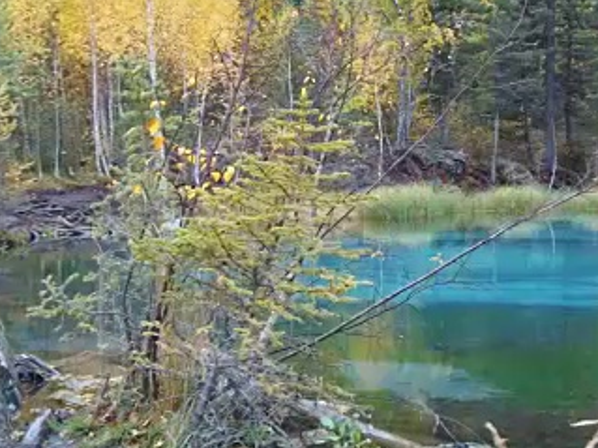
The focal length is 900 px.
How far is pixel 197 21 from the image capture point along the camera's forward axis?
65.9 ft

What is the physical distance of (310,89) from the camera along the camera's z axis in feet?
16.6

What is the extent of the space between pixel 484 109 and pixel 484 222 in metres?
8.84

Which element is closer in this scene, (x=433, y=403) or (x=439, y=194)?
(x=433, y=403)

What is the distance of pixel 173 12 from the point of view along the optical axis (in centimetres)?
1910

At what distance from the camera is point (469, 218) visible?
18706 millimetres

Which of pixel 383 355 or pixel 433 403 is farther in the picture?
pixel 383 355

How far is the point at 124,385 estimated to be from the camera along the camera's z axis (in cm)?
483

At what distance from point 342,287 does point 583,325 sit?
5.13 metres

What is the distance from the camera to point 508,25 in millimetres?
23104

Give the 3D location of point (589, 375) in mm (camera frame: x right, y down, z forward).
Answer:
(2196, 1151, 6627)

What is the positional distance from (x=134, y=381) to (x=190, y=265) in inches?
31.6

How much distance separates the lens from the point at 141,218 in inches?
186

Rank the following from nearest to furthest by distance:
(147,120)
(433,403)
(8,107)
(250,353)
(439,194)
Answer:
(250,353) → (147,120) → (433,403) → (439,194) → (8,107)

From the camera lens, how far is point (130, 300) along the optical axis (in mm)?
4982

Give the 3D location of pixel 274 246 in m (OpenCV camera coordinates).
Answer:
(-0.11, 0.10, 4.18)

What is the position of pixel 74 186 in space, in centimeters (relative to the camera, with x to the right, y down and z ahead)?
(-567, -95, 2360)

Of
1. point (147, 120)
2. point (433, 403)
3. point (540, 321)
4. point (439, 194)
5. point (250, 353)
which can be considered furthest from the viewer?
point (439, 194)

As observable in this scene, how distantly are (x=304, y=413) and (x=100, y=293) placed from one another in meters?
1.26

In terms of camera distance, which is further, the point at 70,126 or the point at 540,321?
the point at 70,126

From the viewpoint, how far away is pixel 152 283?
15.5 feet

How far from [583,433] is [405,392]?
139cm

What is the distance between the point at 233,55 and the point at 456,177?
19.4 m
